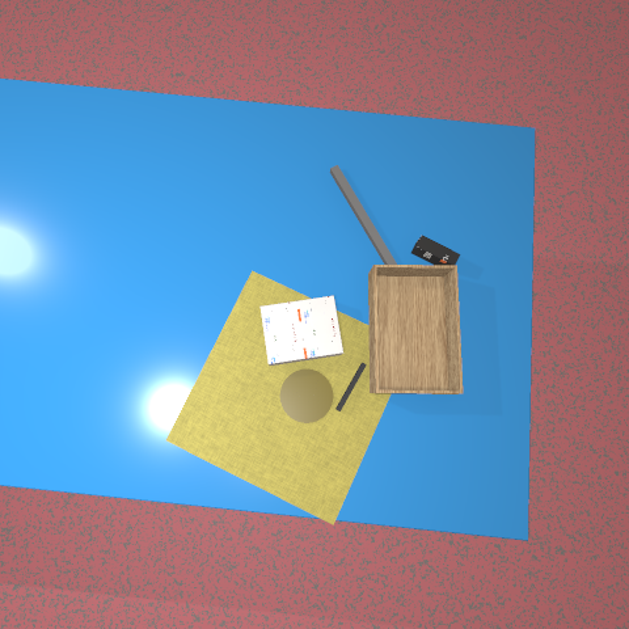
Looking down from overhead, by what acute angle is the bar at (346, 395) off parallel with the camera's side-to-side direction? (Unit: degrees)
60
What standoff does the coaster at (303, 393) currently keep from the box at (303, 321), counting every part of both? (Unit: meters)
0.016
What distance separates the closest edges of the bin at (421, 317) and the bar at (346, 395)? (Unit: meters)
0.008
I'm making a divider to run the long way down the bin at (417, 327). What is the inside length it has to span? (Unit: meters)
0.221
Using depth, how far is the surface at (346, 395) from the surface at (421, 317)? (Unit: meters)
0.208
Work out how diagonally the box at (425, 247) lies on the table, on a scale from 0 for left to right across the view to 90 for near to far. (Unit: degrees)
28
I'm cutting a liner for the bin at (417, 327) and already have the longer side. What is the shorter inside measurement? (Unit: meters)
0.142
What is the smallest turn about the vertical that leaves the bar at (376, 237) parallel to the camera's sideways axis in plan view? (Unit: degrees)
61
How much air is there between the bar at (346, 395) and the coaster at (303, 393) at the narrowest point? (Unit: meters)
0.009
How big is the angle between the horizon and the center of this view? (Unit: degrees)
80
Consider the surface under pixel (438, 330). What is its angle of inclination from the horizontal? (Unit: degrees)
1
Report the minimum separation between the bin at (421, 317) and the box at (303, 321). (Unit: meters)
0.054
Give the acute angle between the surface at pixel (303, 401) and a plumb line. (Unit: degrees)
90
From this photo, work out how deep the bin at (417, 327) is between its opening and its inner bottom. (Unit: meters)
0.064
